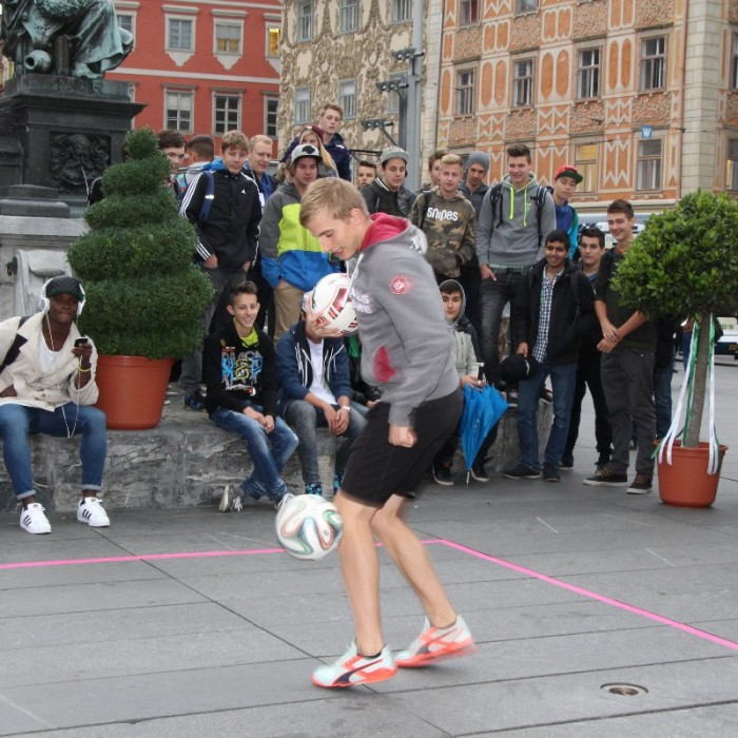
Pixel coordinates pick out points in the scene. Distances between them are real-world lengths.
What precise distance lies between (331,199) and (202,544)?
310 cm

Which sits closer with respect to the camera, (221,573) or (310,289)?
(221,573)

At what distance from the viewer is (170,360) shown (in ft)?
28.9

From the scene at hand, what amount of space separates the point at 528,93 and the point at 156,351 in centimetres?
4195

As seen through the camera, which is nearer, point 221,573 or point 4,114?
point 221,573

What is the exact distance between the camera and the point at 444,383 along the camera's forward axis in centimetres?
534

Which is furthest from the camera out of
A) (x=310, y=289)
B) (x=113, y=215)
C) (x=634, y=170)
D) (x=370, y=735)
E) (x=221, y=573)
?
(x=634, y=170)

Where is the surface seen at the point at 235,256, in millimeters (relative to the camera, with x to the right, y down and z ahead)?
(-1002, -844, 10672)

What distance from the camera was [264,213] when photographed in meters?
10.5

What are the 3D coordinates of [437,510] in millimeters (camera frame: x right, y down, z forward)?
(432, 900, 9016)

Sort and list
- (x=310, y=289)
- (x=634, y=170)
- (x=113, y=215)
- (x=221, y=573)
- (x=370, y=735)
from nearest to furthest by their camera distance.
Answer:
(x=370, y=735) < (x=221, y=573) < (x=113, y=215) < (x=310, y=289) < (x=634, y=170)

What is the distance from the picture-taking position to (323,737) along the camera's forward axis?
4.62m

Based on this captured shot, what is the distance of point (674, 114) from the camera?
142 feet

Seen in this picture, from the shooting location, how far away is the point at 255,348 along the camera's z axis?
9.05 meters

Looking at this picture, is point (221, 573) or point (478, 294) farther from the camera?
point (478, 294)

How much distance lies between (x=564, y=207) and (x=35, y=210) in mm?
4419

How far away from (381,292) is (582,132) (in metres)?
42.6

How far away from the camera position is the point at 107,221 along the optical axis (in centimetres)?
874

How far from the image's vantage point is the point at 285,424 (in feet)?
29.5

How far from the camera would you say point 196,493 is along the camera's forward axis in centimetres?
889

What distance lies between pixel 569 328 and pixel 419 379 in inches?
213

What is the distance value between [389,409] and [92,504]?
3385 millimetres

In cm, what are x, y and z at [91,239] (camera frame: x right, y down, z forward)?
(-170, -79, 866)
